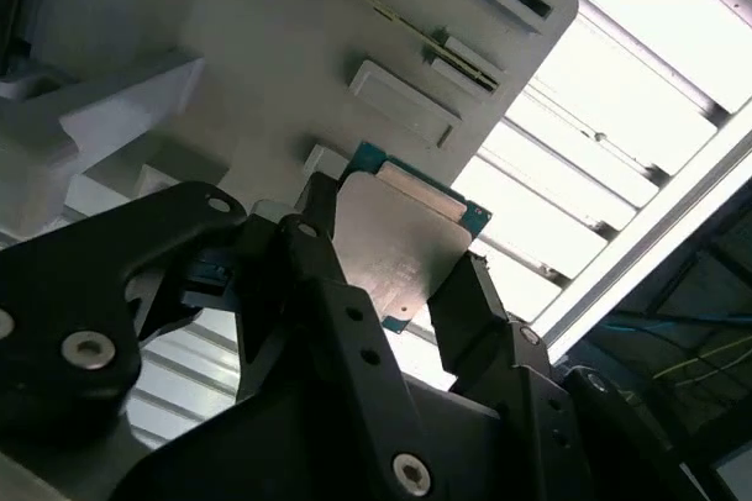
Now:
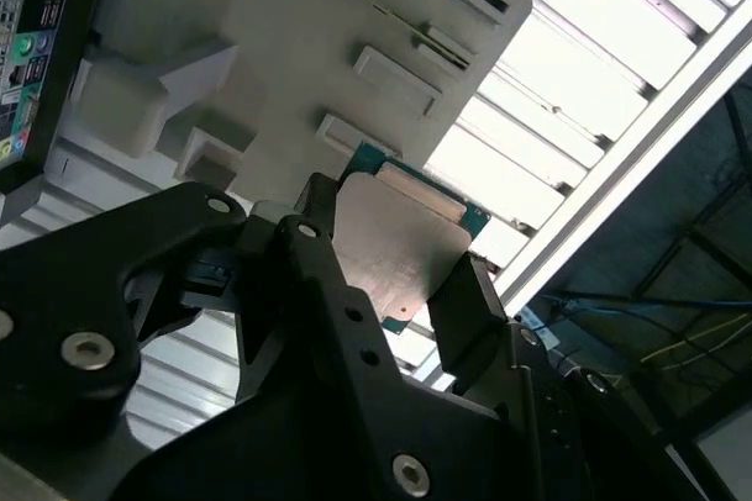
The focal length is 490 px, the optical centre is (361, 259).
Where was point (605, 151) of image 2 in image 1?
[660, 187]
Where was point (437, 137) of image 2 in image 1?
[454, 171]
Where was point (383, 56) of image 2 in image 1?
[387, 72]
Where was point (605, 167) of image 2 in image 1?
[659, 206]
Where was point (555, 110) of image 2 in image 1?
[598, 137]
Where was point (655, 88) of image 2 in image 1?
[726, 111]
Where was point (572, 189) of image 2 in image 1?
[616, 232]
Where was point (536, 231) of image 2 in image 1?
[570, 281]
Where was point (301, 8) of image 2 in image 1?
[282, 11]
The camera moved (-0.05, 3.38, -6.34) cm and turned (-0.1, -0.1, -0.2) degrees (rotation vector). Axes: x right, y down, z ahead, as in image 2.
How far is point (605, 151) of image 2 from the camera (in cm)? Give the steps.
Same point in image 1: (660, 187)
Lens distortion: small
With the camera's turn undone = (660, 187) rotated by (0.1, 0.1, 0.2) degrees = (662, 187)
Parallax in x = 662 - 605 = 57 px
Pixels from centre = 662 - 361 = 301 px
Depth = (focal length × move right - pixels from centre × move ahead) / parallax = (490 × (-0.05) - 301 × (-6.34)) / 57 = (-24.5 - (-1908.34)) / 57 = 1883.84 / 57 = 33.0 cm
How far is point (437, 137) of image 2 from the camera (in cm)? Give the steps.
Same point in image 1: (454, 171)
Lens distortion: small
With the camera's turn undone = (454, 171) rotated by (0.1, 0.1, 0.2) degrees = (455, 170)
Parallax in y = 170 - 137 = 33 px
Pixels from centre = 170 - 259 = -89 px
Depth = (focal length × move down - pixels from centre × move ahead) / parallax = (490 × 3.38 - (-89) × (-6.34)) / 33 = (1656.2 - 564.26) / 33 = 1091.94 / 33 = 33.1 cm
